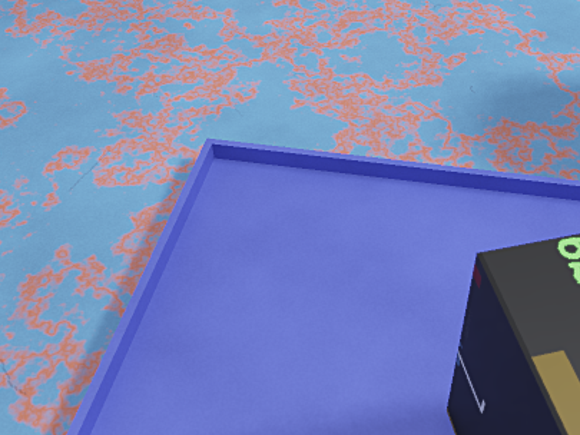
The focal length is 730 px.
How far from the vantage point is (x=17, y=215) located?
0.278 meters

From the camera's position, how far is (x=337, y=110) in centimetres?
31.1

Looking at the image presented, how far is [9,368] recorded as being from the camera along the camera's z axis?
0.232 metres

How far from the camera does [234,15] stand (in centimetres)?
36.7

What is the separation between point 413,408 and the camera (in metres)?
0.209

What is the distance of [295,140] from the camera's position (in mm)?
298

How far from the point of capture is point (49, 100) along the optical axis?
0.325 metres
